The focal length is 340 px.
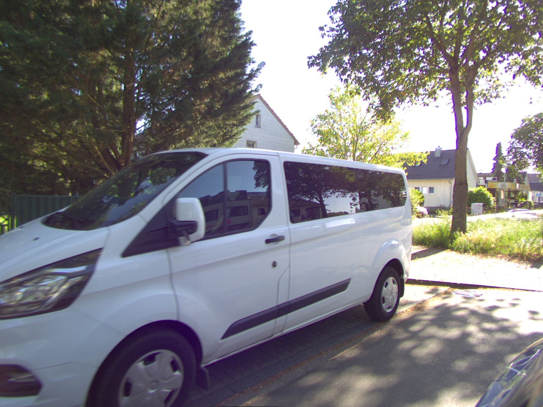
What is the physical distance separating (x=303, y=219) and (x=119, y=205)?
1.65 m

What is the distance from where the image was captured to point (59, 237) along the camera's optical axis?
6.80ft

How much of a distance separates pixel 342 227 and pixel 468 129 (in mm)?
9653

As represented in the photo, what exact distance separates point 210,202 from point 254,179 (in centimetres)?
80

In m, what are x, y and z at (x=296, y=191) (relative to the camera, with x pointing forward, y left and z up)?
(3.22, -0.23, 0.11)

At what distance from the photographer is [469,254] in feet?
29.7

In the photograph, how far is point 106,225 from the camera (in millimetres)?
2119

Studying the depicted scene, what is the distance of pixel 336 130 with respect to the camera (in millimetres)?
25893

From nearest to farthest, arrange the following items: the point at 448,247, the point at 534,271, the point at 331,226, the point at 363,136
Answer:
the point at 331,226, the point at 534,271, the point at 448,247, the point at 363,136

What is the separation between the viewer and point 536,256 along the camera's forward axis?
928cm

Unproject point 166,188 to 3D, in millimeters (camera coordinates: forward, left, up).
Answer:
(2327, 739, 102)

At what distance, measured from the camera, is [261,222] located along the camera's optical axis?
277 centimetres

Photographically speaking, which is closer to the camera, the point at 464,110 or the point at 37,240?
the point at 37,240

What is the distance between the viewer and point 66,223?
2.48 metres

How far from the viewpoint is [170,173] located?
96.2 inches

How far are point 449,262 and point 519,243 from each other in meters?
3.57

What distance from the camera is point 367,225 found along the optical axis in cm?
401

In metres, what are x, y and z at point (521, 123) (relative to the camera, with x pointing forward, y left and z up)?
(34.74, -24.25, 7.49)

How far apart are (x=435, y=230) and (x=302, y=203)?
29.3 ft

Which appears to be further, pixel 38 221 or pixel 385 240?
pixel 385 240

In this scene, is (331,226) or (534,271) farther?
(534,271)

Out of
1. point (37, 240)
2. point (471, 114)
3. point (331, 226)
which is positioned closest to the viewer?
point (37, 240)

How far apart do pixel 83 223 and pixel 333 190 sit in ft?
7.69
